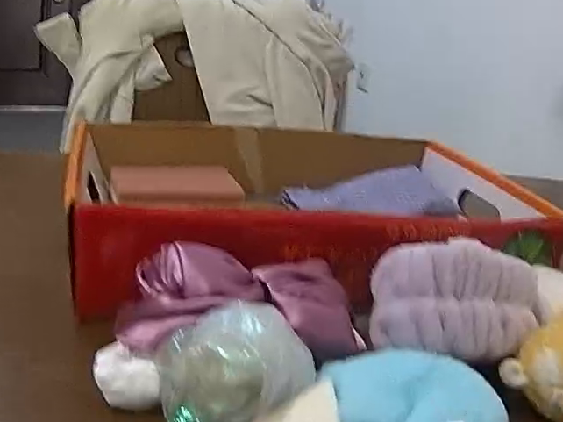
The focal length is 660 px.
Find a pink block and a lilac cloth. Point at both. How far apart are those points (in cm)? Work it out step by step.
Pink block: pixel (176, 184), depth ≈ 50.7 cm
Lilac cloth: pixel (369, 193), depth ≈ 54.0 cm
Gap in the image plane ≈ 15.9 cm
Depth gap = 54.0 − 50.7 = 3.3 cm
Total distance = √(gap in the image plane² + depth gap²) = √(15.9² + 3.3²) = 16.2 cm
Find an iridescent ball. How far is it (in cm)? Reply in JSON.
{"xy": [233, 373], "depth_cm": 25.2}
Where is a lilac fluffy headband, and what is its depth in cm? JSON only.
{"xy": [452, 298], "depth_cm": 30.3}
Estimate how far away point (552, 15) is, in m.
1.065
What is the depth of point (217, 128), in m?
0.559
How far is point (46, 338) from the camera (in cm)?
34.3
